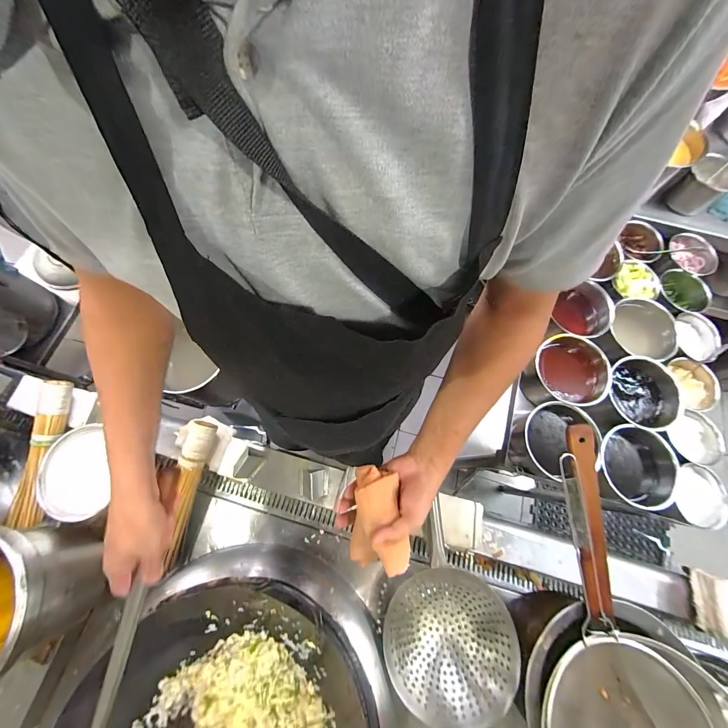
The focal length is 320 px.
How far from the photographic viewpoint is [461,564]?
68.2 cm

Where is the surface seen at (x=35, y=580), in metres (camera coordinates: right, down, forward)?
(-0.463, 0.304, 0.444)

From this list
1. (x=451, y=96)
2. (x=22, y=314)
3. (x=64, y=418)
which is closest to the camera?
(x=451, y=96)

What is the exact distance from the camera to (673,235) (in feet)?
2.70

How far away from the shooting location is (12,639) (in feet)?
1.33

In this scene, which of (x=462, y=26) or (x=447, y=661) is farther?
(x=447, y=661)

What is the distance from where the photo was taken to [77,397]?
684mm

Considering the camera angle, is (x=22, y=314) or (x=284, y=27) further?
(x=22, y=314)

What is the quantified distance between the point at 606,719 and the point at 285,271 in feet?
2.50

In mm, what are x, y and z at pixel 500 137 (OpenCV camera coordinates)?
(66, -109, 152)

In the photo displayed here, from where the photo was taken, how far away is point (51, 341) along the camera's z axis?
1255 millimetres

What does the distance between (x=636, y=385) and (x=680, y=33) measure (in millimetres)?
766

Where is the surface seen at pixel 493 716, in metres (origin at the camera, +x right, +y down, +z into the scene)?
(0.213, 0.581, 0.520)

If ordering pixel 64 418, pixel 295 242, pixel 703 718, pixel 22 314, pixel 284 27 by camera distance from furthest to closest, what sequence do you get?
pixel 22 314 → pixel 64 418 → pixel 703 718 → pixel 295 242 → pixel 284 27

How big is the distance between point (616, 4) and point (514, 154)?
54 mm

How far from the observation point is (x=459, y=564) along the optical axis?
683mm

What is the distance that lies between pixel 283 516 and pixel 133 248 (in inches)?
24.78

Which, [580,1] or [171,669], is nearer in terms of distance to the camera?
[580,1]

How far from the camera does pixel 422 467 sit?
440 millimetres

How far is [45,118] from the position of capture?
0.548 feet

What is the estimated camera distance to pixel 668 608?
2.045ft

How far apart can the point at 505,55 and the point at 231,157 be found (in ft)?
0.42

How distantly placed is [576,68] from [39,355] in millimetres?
1713
